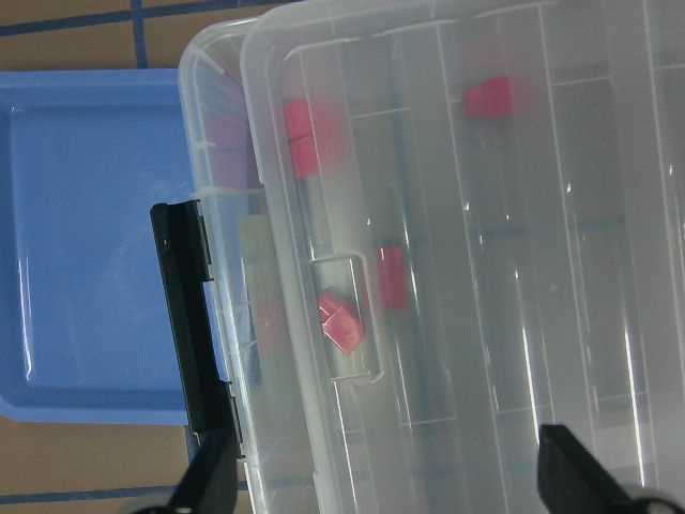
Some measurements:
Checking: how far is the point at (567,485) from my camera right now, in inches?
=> approximately 5.0 in
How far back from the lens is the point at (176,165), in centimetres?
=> approximately 48.1 cm
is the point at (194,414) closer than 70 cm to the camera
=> yep
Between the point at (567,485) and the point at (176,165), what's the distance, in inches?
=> approximately 17.5 in
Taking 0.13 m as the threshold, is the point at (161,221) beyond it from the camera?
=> yep
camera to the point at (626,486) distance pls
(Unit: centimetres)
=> approximately 32.8 cm
